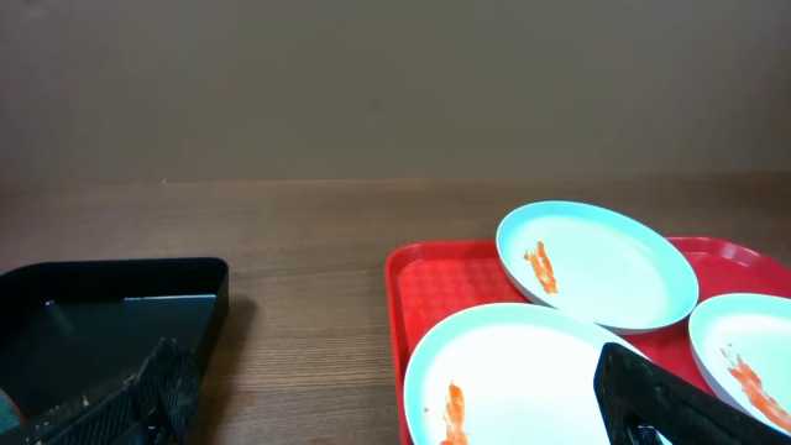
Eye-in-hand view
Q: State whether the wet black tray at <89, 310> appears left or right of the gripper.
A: Relative to my fingers, the wet black tray at <89, 310> is on my left.
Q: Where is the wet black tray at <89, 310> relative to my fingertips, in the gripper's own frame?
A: Using the gripper's own axes, the move from the fingertips to the wet black tray at <89, 310> is 10.4 in to the left, 5.8 in down and 8.0 in forward.
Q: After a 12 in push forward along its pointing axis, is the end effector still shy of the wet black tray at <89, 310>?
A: no
